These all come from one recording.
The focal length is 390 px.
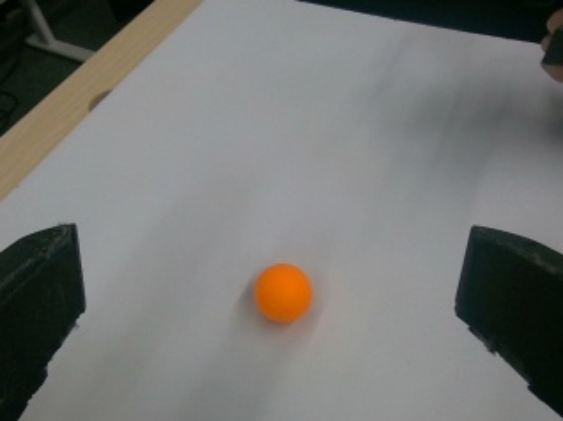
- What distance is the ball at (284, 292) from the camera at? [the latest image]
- 10.1 in
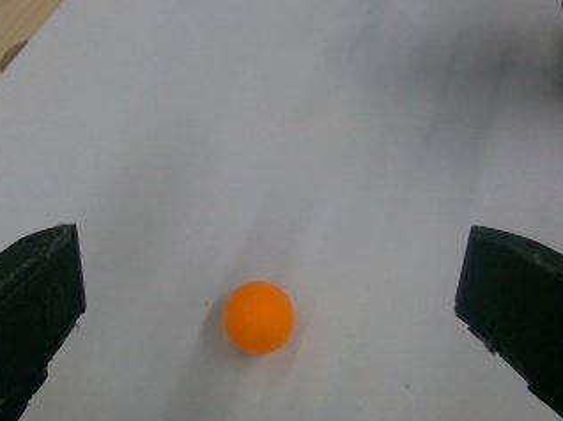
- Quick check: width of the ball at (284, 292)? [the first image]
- 1.6 in
